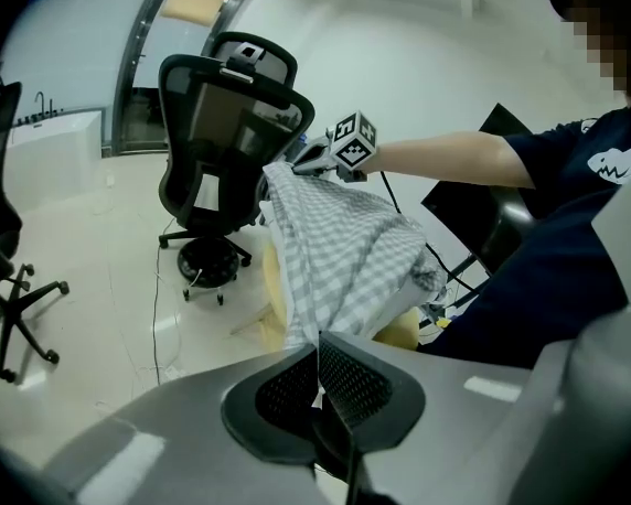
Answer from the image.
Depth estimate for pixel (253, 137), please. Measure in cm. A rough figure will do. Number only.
50
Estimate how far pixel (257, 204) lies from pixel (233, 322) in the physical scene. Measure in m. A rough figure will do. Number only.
0.67
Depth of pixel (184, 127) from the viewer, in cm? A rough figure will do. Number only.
41
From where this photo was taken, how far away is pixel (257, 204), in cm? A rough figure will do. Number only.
75
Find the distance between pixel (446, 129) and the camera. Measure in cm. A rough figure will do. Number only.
84
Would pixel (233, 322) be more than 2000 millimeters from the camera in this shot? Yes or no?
no
